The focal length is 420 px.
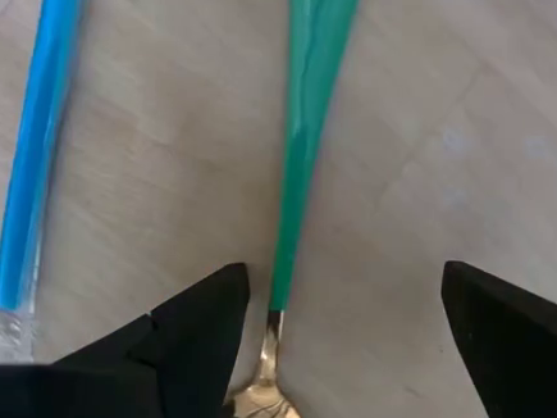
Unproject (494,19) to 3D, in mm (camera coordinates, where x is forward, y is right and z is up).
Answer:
(99, 54, 47)

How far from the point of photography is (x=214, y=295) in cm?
8.4

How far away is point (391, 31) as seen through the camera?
9.9 centimetres

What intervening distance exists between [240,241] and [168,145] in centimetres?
2.9

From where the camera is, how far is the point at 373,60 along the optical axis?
0.329 feet

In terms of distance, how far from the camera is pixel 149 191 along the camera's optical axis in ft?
0.341

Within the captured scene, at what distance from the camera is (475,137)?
0.337ft

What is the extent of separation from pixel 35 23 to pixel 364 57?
7.8cm

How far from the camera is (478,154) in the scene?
0.103 m

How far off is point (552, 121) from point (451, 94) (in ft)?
0.092

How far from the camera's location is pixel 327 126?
0.102 metres

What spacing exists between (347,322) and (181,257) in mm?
47

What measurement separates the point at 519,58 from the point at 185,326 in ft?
0.328

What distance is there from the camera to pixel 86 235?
10.5 cm

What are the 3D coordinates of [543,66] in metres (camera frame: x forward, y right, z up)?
(0.100, 0.067, 0.036)

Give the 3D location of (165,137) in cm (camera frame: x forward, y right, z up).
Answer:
(10.2, -2.7, 1.7)

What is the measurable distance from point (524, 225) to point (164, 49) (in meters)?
0.102

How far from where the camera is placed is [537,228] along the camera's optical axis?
106 mm
